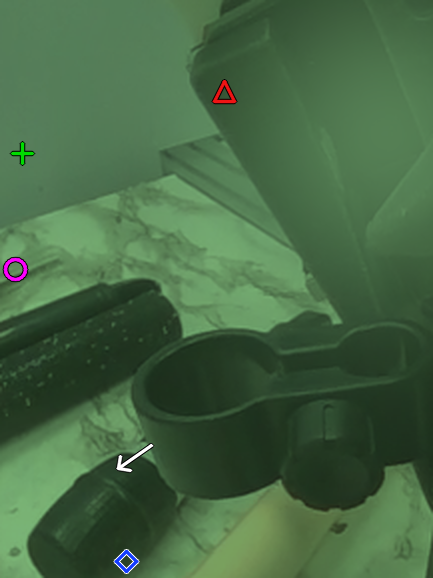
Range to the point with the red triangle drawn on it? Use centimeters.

18.0cm

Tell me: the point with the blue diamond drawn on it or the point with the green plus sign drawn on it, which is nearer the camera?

the point with the blue diamond drawn on it

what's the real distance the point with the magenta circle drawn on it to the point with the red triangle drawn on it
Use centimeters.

47.9cm

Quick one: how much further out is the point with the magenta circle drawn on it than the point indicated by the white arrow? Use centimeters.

27.9cm

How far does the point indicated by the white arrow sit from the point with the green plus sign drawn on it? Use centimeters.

43.8cm

